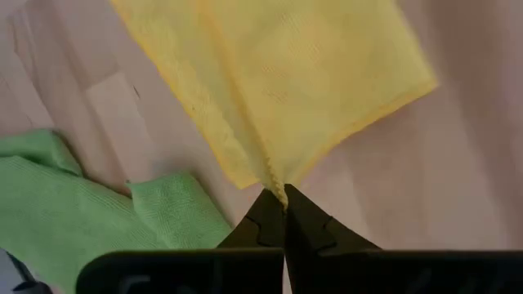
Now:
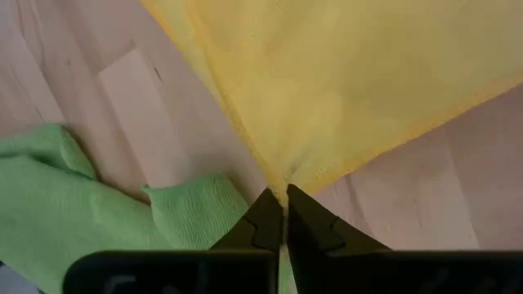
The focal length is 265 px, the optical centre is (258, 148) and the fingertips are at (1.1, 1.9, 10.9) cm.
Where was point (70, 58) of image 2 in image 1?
[61, 76]
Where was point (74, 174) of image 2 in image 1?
[63, 172]
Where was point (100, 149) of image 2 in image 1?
[87, 150]
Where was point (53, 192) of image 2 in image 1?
[45, 188]
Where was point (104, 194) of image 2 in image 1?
[90, 189]
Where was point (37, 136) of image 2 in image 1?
[29, 140]
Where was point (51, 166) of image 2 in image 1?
[42, 165]
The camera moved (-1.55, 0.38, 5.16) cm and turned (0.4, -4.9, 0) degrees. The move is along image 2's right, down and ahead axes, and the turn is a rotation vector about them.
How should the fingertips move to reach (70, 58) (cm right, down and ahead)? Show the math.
Match in image 1: (61, 76)
Lens distortion: small
Corrected for the turn = (61, 76) rotated by (-0.4, 4.9, 0) degrees = (94, 82)
Disparity in x = 94 − 70 = 24 px
Pixels from centre = 94 − 258 = -164 px
Depth = (focal length × move right − pixels from centre × move ahead) ÷ disparity = (265 × (-1.55) − (-164) × 5.16) ÷ 24 = (-410.75 − (-846.24)) ÷ 24 = 435.49 ÷ 24 = 18.1 cm
Right of the camera ≈ -13.0 cm
Down from the camera ≈ -6.2 cm
From the fingertips = (right, down, depth) − fingertips = (-13.0, -6.2, 18.1) − (1.1, 1.9, 10.9) = (-14.1, -8.1, 7.2) cm
Between the fingers? no
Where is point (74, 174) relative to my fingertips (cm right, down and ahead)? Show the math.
Match in image 1: (63, 172)
Lens distortion: small
Corrected for the turn = (63, 172) rotated by (-0.4, 4.9, 0) degrees = (96, 172)
Disparity in x = 96 − 74 = 22 px
Pixels from centre = 96 − 258 = -162 px
Depth = (focal length × move right − pixels from centre × move ahead) ÷ disparity = (265 × (-1.55) − (-162) × 5.16) ÷ 22 = (-410.75 − (-835.92)) ÷ 22 = 425.17 ÷ 22 = 19.3 cm
Right of the camera ≈ -13.6 cm
Down from the camera ≈ 1.9 cm
From the fingertips = (right, down, depth) − fingertips = (-13.6, 1.9, 19.3) − (1.1, 1.9, 10.9) = (-14.7, 0.0, 8.4) cm
Between the fingers? no
